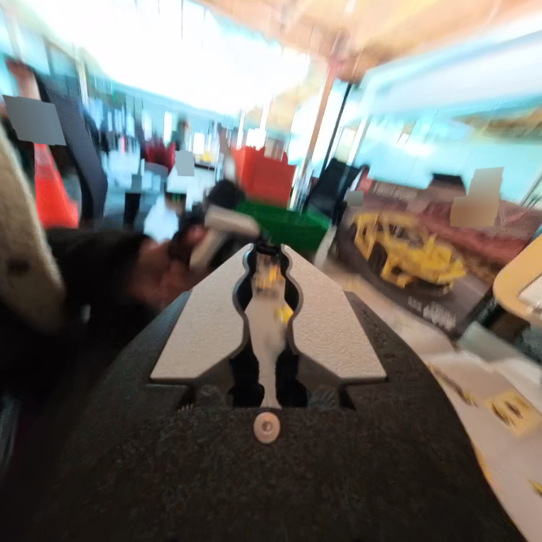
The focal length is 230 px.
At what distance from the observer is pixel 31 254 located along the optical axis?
216 millimetres

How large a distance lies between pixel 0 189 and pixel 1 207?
0.048 ft

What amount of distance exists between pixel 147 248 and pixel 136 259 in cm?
2.0

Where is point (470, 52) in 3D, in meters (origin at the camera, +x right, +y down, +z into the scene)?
(2.420, -2.653, 2.763)

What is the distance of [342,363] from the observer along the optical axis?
0.067 m

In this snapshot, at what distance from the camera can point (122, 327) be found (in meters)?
0.265

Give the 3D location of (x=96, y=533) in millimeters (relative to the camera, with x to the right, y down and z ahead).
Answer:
(-28, 43, 37)

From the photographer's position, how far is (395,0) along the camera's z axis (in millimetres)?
3301

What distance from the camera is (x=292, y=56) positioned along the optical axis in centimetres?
451.8

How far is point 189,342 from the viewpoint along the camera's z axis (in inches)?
2.90

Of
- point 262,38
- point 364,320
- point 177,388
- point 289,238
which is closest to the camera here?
point 177,388

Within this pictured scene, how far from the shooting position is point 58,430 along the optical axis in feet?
0.532

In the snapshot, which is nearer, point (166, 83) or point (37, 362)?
point (37, 362)

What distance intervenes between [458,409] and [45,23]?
22.683 ft

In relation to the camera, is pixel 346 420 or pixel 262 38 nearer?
pixel 346 420

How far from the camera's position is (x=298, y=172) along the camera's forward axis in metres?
4.421

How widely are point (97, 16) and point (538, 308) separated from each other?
6.628 m
